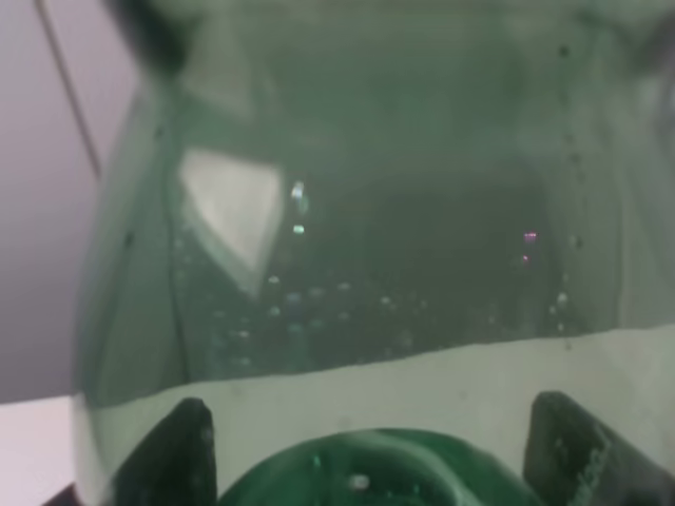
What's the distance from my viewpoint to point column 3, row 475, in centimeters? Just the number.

26.9

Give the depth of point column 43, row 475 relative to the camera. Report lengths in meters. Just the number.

0.269

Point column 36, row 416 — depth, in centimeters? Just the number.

29.9

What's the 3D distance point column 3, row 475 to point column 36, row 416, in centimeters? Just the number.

3.4

